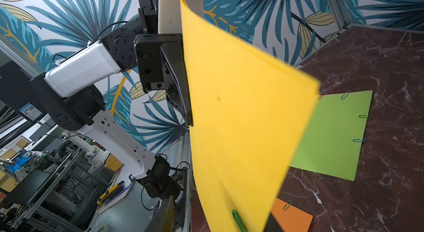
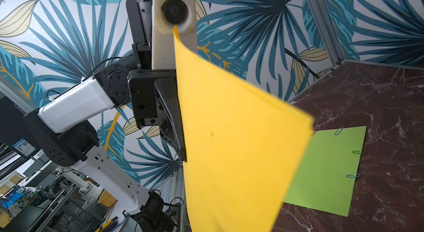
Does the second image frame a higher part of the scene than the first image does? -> yes
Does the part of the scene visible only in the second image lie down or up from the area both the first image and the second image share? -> up
